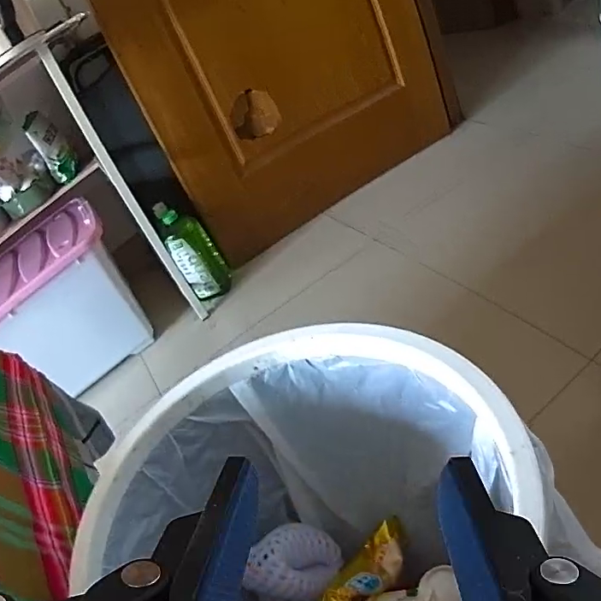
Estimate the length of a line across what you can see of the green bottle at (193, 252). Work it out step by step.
Real size ≈ 25.7 cm
Endpoints: (162, 203), (221, 294)
Size in pixels = √((221 − 162)² + (294 − 203)²) = 108 px
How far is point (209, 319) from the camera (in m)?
1.200
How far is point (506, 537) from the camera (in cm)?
8.7
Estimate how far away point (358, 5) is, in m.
1.137
